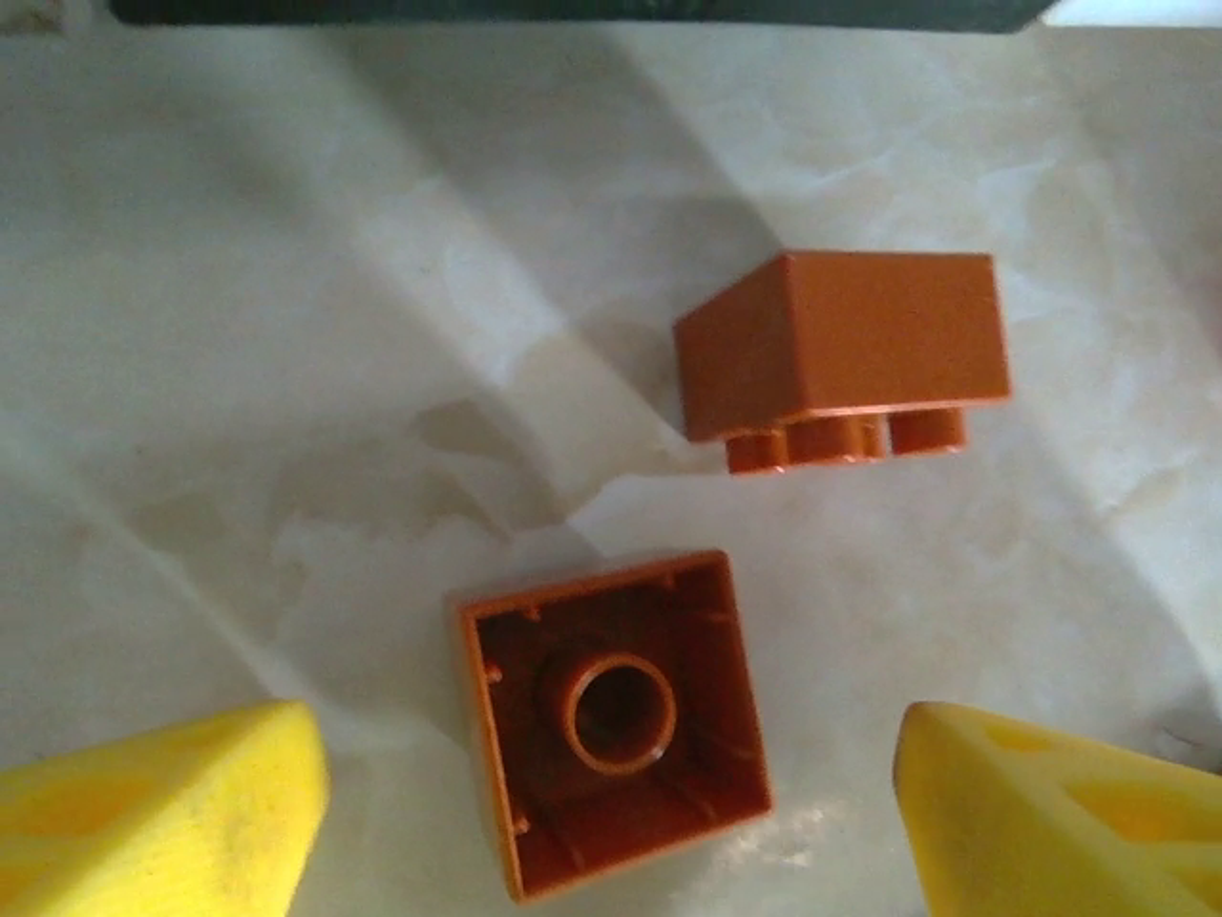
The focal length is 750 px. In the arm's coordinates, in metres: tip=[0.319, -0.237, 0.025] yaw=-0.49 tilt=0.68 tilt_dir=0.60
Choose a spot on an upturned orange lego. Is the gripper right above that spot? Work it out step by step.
Upturned orange lego: at (615, 719)
Going straight down, the gripper lands at: (604, 739)
Error right in the image ≈ 0.001 m
Error up in the image ≈ 0.003 m
Image right, in the arm's axes = (cos(yaw), sin(yaw)) = (cos(-0.49), sin(-0.49)) = (0.882, -0.471)
Image up, in the arm's axes = (-sin(yaw), cos(yaw)) = (0.471, 0.882)
Move = error right · image right + error up · image up = 0.001 · (0.882, -0.471) + 0.003 · (0.471, 0.882) = (0.002, 0.002) m
New position = tip + move = (0.319, -0.237) + (0.002, 0.002) = (0.321, -0.235) m
Distance to move = √(0.002² + 0.002²) = 0.003 m
Lined up (within 0.02 m)? 0.003 < 0.02, so yes
